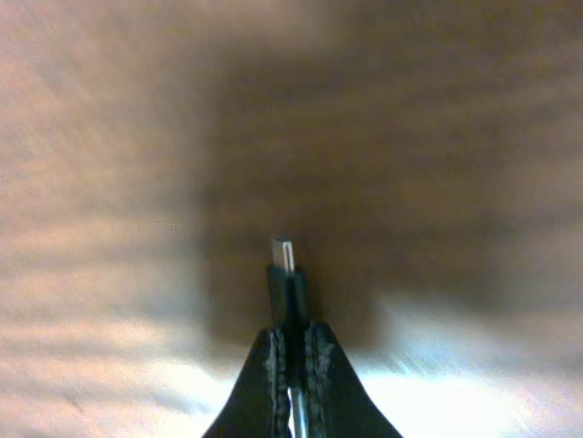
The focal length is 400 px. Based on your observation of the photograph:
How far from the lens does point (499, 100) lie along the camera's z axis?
0.09m

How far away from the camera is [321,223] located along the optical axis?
0.10 m

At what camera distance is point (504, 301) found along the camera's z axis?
0.09 meters

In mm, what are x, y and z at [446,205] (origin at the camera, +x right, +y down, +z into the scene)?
(35, -3, 91)

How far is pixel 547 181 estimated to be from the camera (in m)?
0.09

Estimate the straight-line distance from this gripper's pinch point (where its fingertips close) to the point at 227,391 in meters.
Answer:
0.02

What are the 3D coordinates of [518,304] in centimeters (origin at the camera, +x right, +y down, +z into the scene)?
(5.3, 2.0, 9.3)

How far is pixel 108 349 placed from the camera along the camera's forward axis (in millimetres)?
107

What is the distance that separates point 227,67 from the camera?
91 mm

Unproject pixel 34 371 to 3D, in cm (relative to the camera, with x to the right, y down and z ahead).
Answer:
(-7.4, 4.4, 11.1)

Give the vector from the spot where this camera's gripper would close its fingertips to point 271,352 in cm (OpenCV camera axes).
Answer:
(-0.2, -0.7, -1.3)

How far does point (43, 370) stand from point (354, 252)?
94 millimetres

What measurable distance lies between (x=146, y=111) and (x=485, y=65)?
0.08 metres

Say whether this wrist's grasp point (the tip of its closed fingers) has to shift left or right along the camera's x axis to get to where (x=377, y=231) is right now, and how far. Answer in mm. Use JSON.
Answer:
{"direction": "right", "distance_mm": 22}

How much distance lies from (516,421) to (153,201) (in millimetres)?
106

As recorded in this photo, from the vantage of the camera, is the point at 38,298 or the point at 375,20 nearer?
the point at 375,20

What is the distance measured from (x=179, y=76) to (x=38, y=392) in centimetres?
9.8

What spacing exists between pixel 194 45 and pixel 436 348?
0.304 ft

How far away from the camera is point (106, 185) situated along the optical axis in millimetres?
99

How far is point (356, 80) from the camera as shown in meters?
0.09

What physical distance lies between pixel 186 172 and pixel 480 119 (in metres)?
0.07

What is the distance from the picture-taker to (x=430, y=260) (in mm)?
93
